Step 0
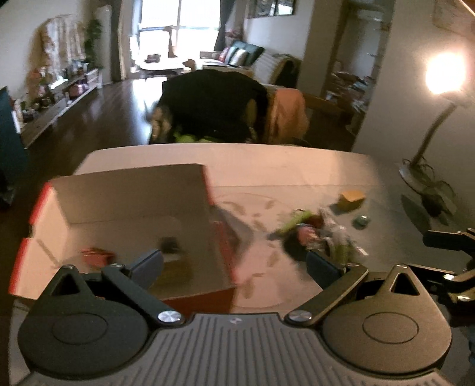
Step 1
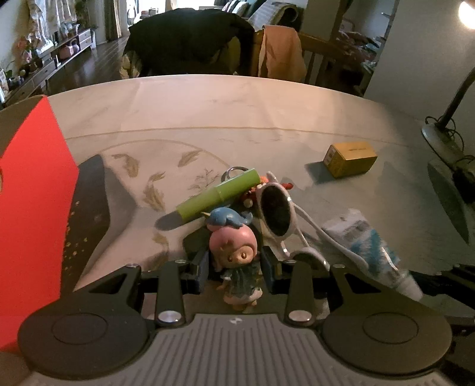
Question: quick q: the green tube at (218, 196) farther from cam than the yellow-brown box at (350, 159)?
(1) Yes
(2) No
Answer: 2

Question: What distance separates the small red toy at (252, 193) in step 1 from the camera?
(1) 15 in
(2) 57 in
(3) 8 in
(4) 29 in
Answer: 3

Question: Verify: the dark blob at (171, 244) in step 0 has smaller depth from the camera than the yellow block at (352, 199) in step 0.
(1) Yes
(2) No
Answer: 1

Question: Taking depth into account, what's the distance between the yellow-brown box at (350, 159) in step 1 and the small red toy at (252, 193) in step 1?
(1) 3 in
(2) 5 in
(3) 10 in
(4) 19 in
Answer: 2

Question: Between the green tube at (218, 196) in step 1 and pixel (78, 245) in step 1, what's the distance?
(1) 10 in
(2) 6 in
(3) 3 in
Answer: 2

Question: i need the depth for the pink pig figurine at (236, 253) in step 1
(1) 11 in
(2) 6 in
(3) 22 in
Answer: 2

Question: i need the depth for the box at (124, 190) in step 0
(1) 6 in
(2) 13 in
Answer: 2

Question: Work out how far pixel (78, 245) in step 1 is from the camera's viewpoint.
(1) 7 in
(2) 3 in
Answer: 1

